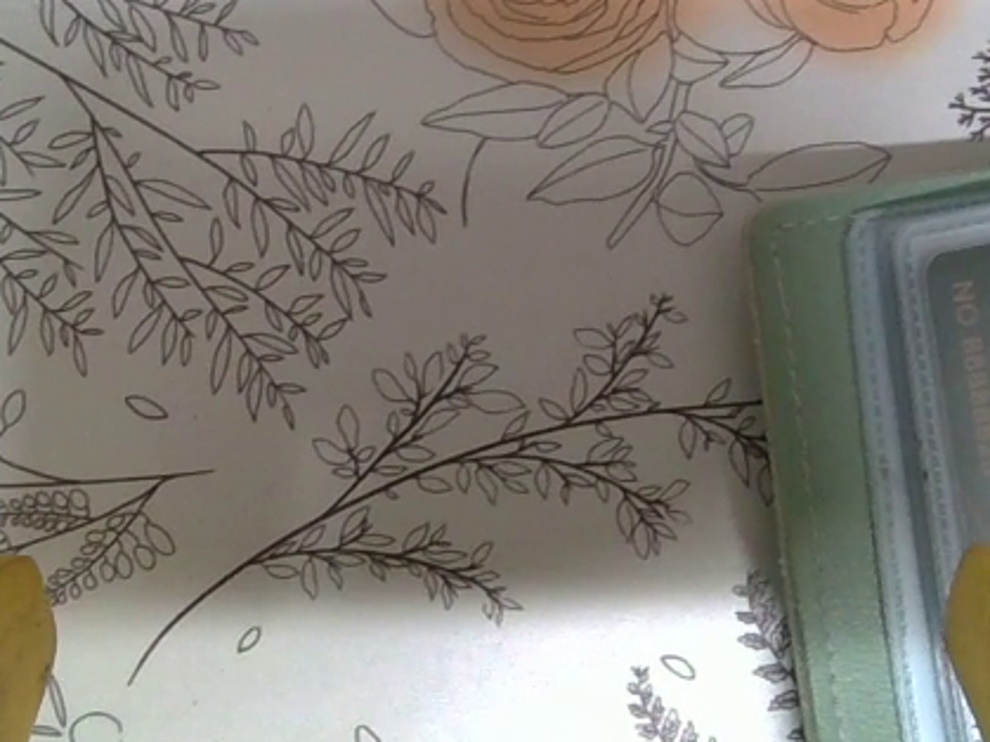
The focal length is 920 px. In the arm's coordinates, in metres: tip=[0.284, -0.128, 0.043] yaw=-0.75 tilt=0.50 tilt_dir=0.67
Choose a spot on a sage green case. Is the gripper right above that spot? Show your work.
Sage green case: pixel (854, 707)
Where the gripper would land: (485, 518)
Offset right in the picture ≈ 0.049 m
Offset up in the picture ≈ -0.027 m
Picture right, in the arm's axes = (cos(yaw), sin(yaw)) = (cos(-0.75), sin(-0.75)) = (0.732, -0.682)
Picture up, in the arm's axes = (-sin(yaw), cos(yaw)) = (0.682, 0.732)
Move = offset right * picture right + offset up * picture up = 0.049 * (0.732, -0.682) + (-0.027) * (0.682, 0.732) = (0.017, -0.053) m
Target = tip + move = (0.284, -0.128) + (0.017, -0.053) = (0.301, -0.181) m
Distance to move = sqrt(0.017^2 + (-0.053)^2) = 0.056 m
Lined up (within 0.02 m)? 0.056 >= 0.02, so no
